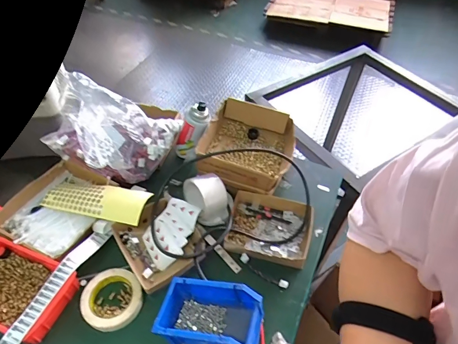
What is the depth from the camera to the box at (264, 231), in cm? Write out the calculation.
Opposite edges: (233, 219), (311, 238)
True size parallel to the image plane ≈ 17.6 cm
Size in the image = √((311 − 233)² + (238 − 219)²) = 80 px
Focal length ≈ 330 px
Distance from the camera = focal length × true size / size in the image = 330 × 17.6 / 80 = 72.6 cm
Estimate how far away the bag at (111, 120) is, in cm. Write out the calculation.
Opposite edges: (58, 73), (179, 131)
True size parallel to the image plane ≈ 32.7 cm
Size in the image = √((179 − 58)² + (131 − 73)²) = 134 px
Distance from the camera = focal length × true size / size in the image = 330 × 32.7 / 134 = 80.5 cm
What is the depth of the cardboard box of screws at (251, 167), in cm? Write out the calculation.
Opposite edges: (200, 137), (289, 166)
True size parallel to the image plane ≈ 22.8 cm
Size in the image = √((289 − 200)² + (166 − 137)²) = 94 px
Distance from the camera = focal length × true size / size in the image = 330 × 22.8 / 94 = 80.0 cm
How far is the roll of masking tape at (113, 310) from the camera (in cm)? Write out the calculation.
Opposite edges: (79, 301), (143, 300)
True size parallel to the image plane ≈ 12.1 cm
Size in the image = √((143 − 79)² + (301 − 300)²) = 64 px
Distance from the camera = focal length × true size / size in the image = 330 × 12.1 / 64 = 62.4 cm
